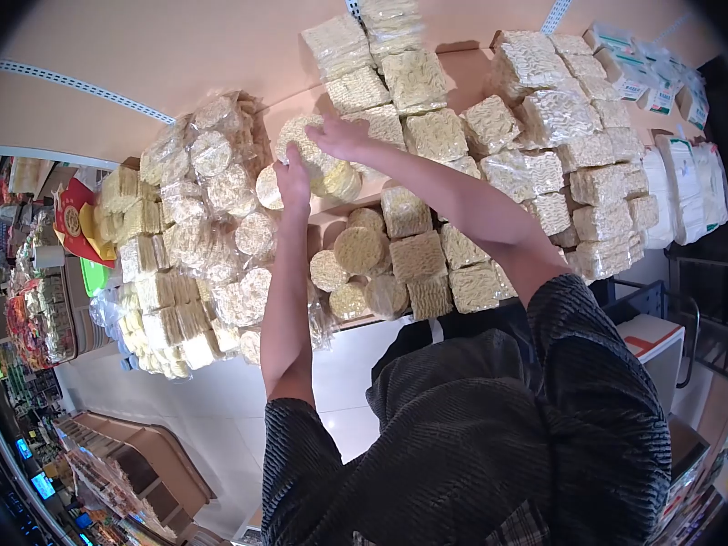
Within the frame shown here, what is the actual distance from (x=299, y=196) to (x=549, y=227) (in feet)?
2.088

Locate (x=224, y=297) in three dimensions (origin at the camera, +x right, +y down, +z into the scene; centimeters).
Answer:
(-39.4, 6.9, 72.0)

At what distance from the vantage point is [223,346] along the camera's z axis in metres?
0.826

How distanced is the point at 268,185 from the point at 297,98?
0.346 m

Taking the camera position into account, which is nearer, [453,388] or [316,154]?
[453,388]

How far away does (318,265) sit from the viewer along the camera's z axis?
786 millimetres

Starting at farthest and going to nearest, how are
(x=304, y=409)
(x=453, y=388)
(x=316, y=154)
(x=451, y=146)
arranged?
(x=451, y=146) → (x=316, y=154) → (x=453, y=388) → (x=304, y=409)

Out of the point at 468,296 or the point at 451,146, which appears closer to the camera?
the point at 451,146

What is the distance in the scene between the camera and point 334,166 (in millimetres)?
534

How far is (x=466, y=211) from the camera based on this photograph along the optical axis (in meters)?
0.323

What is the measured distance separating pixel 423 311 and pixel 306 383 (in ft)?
1.437

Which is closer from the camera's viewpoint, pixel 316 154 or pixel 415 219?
pixel 316 154

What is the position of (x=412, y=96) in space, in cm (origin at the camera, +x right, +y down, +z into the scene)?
(9.6, -34.6, 46.2)

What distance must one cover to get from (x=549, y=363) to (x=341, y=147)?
0.410m

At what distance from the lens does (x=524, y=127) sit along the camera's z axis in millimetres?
490

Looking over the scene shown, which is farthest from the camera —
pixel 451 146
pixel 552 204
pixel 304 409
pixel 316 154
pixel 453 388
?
pixel 552 204

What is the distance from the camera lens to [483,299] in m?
0.646

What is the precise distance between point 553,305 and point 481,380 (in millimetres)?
205

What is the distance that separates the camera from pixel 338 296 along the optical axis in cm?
86.4

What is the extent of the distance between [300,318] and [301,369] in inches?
3.09

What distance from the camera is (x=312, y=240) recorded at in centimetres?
92.6

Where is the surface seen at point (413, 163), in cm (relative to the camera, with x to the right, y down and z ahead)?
(6.7, -14.9, 35.4)

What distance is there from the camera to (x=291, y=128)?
1.587ft
